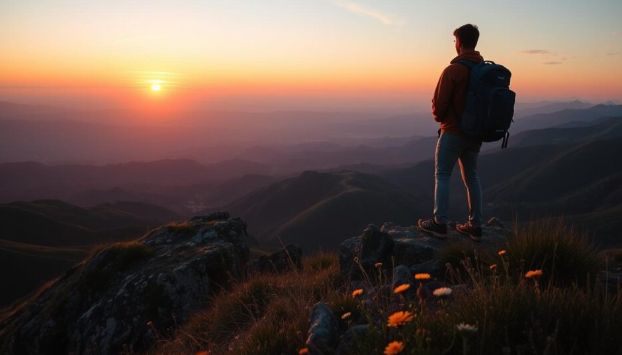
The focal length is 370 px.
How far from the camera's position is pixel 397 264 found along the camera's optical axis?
686 centimetres

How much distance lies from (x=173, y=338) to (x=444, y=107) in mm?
6127

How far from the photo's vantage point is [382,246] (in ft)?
23.4

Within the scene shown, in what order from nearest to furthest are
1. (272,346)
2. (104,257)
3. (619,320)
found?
(619,320) < (272,346) < (104,257)

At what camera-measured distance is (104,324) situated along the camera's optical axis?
8161mm

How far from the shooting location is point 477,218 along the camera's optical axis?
6.82 metres

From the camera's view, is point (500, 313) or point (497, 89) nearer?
point (500, 313)

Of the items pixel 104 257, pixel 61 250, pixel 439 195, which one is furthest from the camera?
pixel 61 250

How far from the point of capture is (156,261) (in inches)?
394

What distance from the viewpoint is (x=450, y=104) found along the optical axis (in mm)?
6156

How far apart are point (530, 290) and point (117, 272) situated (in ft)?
33.0

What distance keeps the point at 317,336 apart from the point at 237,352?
763mm

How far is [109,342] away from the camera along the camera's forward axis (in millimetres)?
7860

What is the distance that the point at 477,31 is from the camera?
6.13 meters

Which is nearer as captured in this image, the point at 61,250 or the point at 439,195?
the point at 439,195

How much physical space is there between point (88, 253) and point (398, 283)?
266 ft

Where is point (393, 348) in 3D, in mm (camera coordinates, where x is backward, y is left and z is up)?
(-1998, -445, -921)

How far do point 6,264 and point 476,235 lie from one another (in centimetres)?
7414

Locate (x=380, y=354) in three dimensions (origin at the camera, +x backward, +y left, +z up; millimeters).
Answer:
(-2396, -452, -1147)

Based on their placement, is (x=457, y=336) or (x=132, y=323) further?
(x=132, y=323)

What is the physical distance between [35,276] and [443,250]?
72596 mm

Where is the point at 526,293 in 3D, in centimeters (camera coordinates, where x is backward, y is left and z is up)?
(-270, -158, -85)

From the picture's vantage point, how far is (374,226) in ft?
23.9
